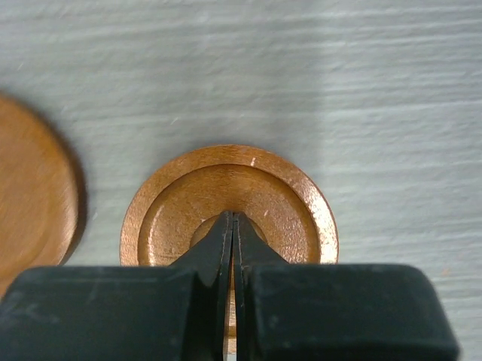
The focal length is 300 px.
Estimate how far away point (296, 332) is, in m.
0.030
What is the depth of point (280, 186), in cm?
14.5
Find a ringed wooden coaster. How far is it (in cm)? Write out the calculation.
Position in the image: (175, 208)
Edges: (129, 206), (327, 203)
Size in the image = sqrt((327 - 129)^2 + (206 - 203)^2) = 198 px
Physical size: about 9.7 cm
Distance from the camera = focal length * physical size / size in the image = 300 * 9.7 / 198 = 14.7 cm
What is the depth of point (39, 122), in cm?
14.0
